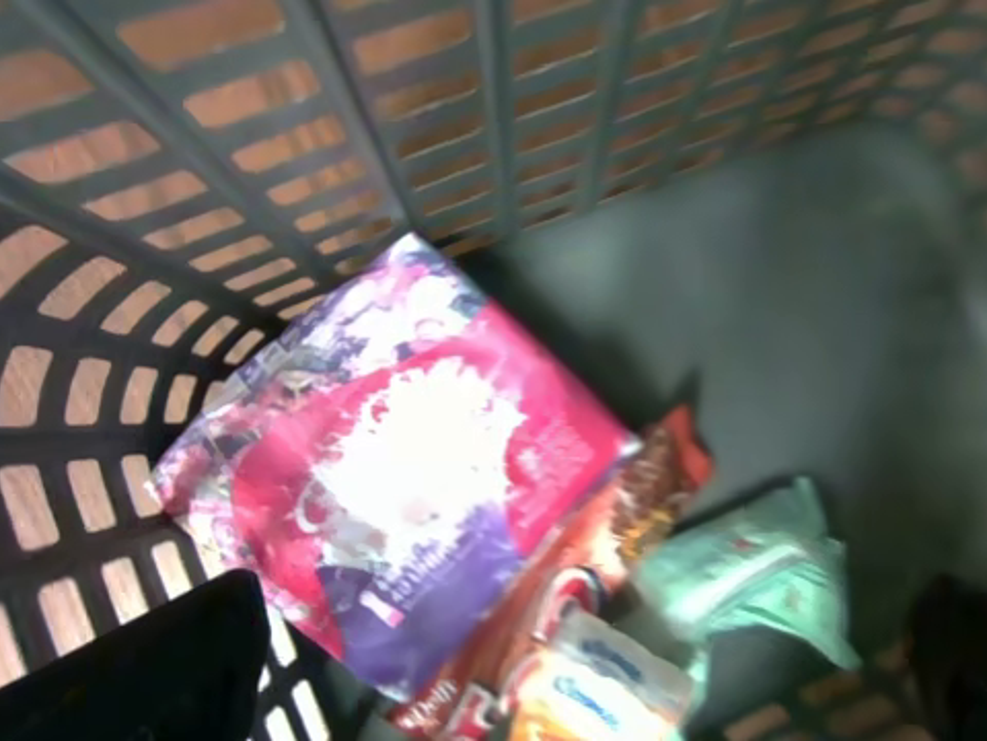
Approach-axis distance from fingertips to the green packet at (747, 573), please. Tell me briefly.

Roughly 13.4 cm.

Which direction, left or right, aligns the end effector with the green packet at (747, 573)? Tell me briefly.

I'm going with right.

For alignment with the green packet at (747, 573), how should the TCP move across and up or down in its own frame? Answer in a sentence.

It's 6.5 cm right and 11.7 cm down in the gripper's frame.

